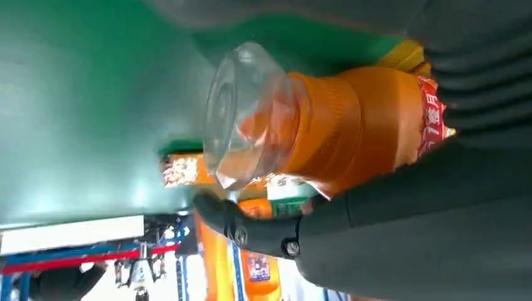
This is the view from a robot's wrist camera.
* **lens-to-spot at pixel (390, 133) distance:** 5.4 inches
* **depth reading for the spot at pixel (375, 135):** 5.4 inches
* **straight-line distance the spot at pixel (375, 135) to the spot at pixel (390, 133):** 0.3 inches
